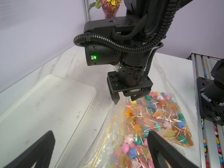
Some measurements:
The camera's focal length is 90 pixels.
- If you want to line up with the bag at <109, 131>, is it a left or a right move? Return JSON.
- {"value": "right"}
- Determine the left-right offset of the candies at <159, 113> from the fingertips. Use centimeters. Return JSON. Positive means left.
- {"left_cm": -19.2}
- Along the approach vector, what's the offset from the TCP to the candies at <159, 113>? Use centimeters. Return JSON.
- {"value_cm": 17.6}
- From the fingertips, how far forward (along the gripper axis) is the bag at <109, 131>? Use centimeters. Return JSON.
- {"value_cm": 13.2}
